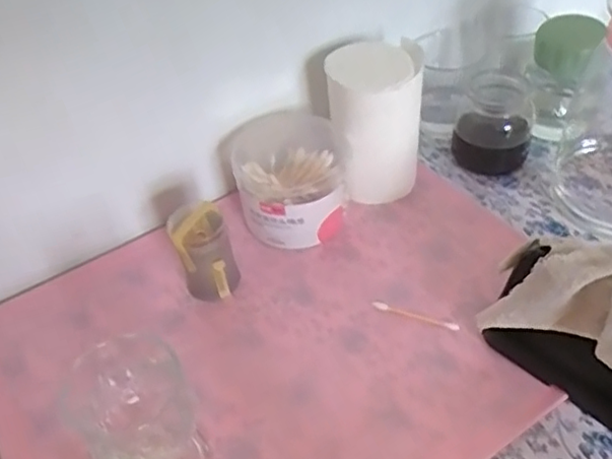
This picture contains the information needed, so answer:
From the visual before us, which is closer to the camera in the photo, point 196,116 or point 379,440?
point 379,440

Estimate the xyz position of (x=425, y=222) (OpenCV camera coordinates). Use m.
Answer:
(0.113, -0.006, 0.589)

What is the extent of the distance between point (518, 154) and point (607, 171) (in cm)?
8.6

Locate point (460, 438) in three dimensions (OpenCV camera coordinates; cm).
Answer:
(10.3, 13.9, 41.9)

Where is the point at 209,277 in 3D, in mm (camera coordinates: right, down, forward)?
(-77, 39, 505)

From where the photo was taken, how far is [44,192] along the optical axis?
48.9cm

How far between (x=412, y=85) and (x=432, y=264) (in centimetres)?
15.7

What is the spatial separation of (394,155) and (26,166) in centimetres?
31.3

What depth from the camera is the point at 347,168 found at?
1.886 ft

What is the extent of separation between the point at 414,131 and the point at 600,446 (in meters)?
0.302

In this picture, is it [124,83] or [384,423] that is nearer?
[124,83]

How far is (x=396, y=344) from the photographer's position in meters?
0.483

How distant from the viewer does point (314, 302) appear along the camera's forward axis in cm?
51.2

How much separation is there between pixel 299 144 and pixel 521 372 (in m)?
0.279

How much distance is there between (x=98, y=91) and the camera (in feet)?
1.194

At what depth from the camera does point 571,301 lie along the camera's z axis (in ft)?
1.351

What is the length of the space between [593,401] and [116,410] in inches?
12.58

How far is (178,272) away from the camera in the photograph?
0.539 meters

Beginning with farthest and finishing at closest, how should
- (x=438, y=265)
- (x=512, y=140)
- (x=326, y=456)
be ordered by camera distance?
(x=512, y=140) → (x=438, y=265) → (x=326, y=456)

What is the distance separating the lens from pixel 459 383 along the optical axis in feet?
1.484

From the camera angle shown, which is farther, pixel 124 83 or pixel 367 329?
pixel 367 329

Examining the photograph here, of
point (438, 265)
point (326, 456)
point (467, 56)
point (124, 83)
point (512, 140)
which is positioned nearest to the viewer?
point (124, 83)

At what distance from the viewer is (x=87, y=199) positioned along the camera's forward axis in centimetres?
51.9
